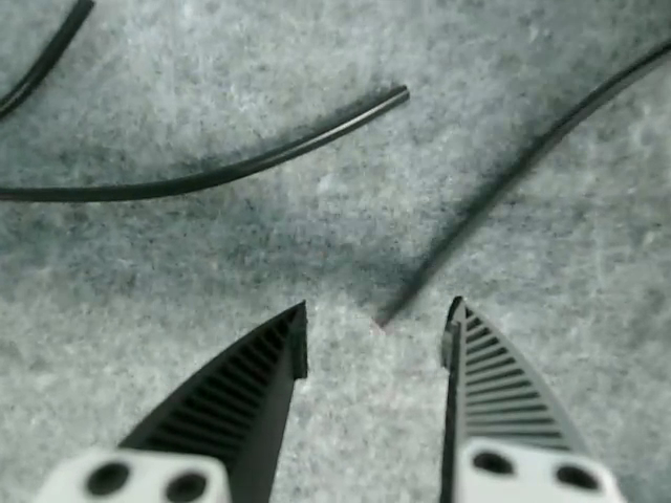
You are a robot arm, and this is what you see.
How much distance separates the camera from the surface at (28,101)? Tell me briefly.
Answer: Looks like 134 mm.
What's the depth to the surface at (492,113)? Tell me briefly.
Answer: 134 mm from the camera.
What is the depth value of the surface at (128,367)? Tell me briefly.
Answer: Close to 143 mm.
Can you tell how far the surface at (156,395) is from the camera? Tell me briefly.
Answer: Somewhere near 145 mm.
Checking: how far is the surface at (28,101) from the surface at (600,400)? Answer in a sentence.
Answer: I'd say 190 mm.
